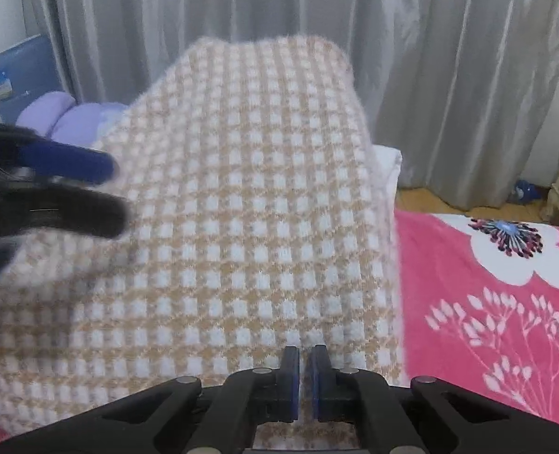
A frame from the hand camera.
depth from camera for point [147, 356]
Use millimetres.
around 124 mm
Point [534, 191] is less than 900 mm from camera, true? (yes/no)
no
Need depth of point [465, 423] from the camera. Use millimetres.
around 55 mm
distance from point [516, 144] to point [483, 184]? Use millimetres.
around 211 mm
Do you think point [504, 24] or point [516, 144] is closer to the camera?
point [504, 24]
